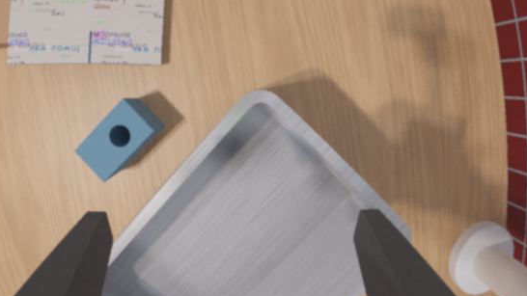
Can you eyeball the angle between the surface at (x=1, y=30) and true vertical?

90°

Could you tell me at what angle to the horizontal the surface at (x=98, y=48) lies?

20°

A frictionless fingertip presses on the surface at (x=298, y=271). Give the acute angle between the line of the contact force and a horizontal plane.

0°

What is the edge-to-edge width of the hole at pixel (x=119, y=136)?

2 centimetres

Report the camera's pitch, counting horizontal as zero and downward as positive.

81°

